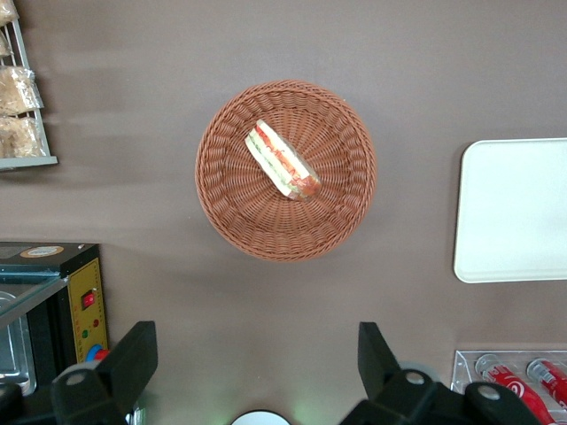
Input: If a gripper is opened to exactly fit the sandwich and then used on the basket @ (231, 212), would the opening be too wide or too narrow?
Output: too narrow
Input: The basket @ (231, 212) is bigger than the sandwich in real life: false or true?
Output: true
